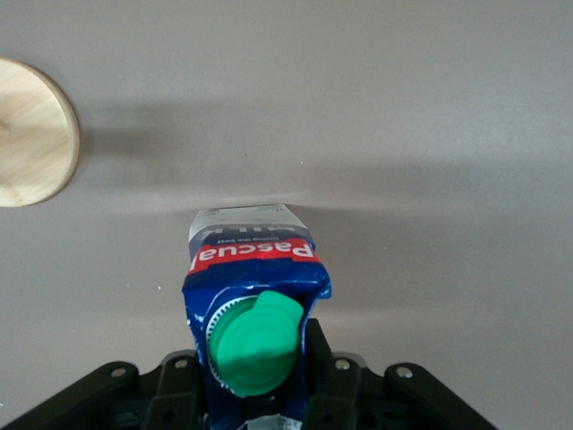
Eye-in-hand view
Can you tell if pixel (532,73) is more than 0.73 m away from the camera? Return a boolean. False
How far does the camera sit from pixel (8,203)? Roughly 0.303 m from the viewpoint.
What's the depth to pixel (494,55)? It's about 0.294 m away.
I need the actual distance from pixel (532,73) to pixel (465,284), not the on-screen one. Roughly 0.195 m.
